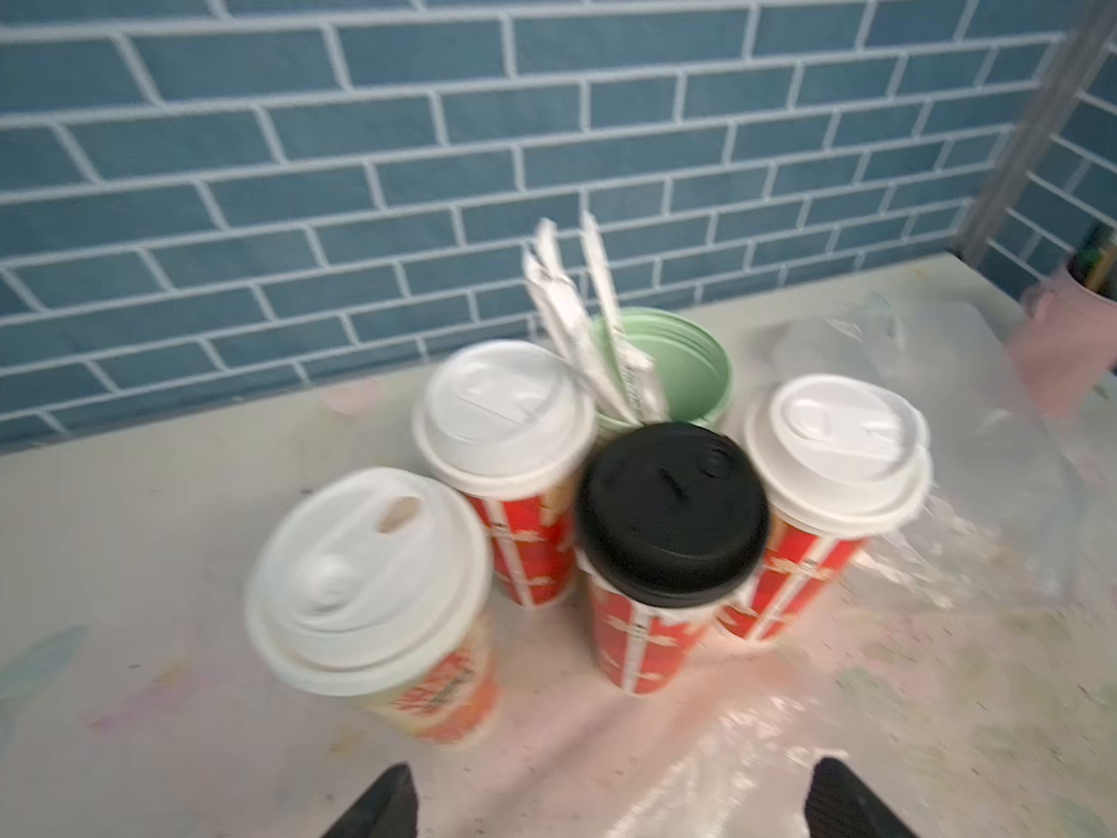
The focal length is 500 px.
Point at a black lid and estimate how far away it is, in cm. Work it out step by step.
Location: (671, 507)
Edges: (577, 524), (767, 507)
Size in pixels = sqrt((767 - 577)^2 + (524 - 507)^2) = 191 px
Real size: about 8.3 cm
Depth = focal length * real size / size in pixels = 500 * 8.3 / 191 = 21.7 cm
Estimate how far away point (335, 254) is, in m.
0.441
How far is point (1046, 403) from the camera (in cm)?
52.5
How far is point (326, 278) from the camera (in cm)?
45.2
